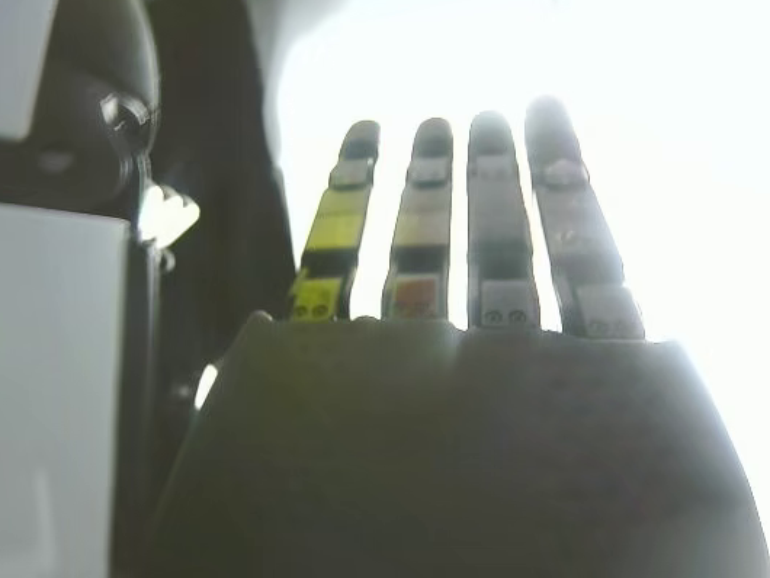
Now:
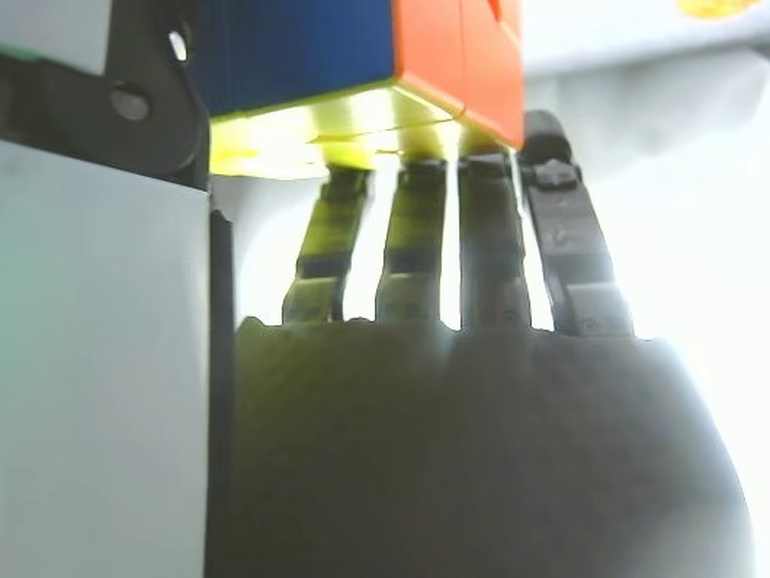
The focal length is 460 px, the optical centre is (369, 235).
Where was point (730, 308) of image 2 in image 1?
[655, 100]
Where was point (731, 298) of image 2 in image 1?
[656, 90]
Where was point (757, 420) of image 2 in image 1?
[677, 200]
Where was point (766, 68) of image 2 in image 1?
out of view
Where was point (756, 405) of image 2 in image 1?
[676, 187]
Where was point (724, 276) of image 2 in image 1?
[650, 70]
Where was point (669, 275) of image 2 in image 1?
[599, 74]
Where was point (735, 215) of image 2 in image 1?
[662, 8]
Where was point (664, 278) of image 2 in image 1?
[595, 77]
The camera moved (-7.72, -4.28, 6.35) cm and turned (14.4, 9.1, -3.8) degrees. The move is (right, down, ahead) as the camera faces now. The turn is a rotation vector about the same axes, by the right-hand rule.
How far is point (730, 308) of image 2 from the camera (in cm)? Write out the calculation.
Match in image 1: (655, 100)
Lens distortion: too large to triangulate
Depth ≈ 26.8 cm
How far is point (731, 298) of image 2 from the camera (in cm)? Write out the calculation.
Match in image 1: (656, 90)
Lens distortion: too large to triangulate
Depth ≈ 26.7 cm
